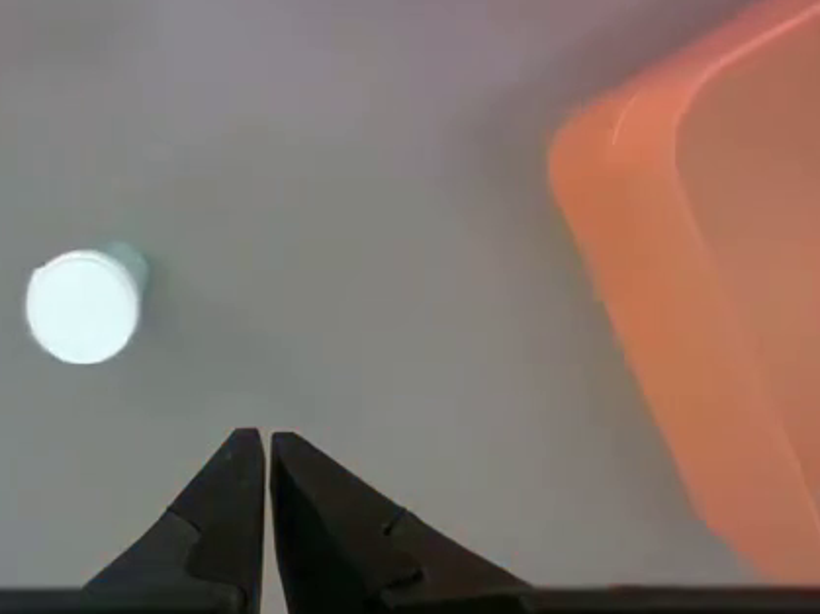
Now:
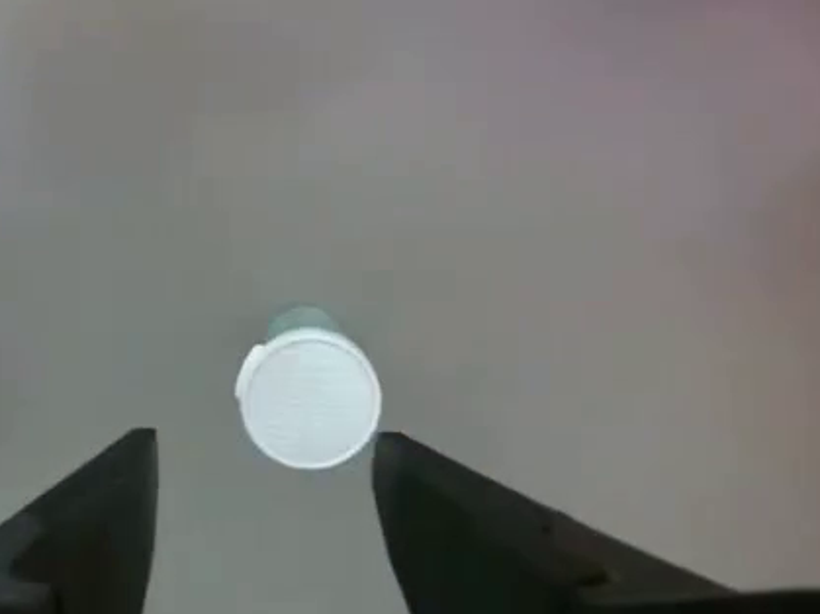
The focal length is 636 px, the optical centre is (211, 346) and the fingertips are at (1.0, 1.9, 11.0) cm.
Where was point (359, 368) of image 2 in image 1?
[120, 281]
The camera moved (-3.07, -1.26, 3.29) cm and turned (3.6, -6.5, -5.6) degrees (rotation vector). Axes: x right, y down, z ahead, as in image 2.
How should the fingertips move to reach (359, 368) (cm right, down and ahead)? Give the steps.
Same point in image 1: (120, 281)
Lens distortion: small
With the camera's turn undone = (120, 281) rotated by (-3.6, 6.5, 5.6) degrees = (198, 317)
Parallax in x = 198 − 359 = -161 px
Pixels from centre = 198 − 211 = -13 px
Depth = (focal length × move right − pixels from centre × move ahead) ÷ parallax = (636 × (-3.07) − (-13) × 3.29) ÷ (-161) = (-1952.52 − (-42.77)) ÷ (-161) = -1909.75 ÷ (-161) = 11.9 cm
Right of the camera = (x − centre x) × depth ÷ focal length = (359 − 211) × 11.9 ÷ 636 = 2.8 cm
Down from the camera = (y − centre y) × depth ÷ focal length = (368 − 346) × 11.9 ÷ 636 = 0.4 cm
Offset = (right, down, depth) − fingertips = (2.8, 0.4, 11.9) − (1.0, 1.9, 11.0) = (1.8, -1.5, 0.9) cm
Between the fingers? maybe
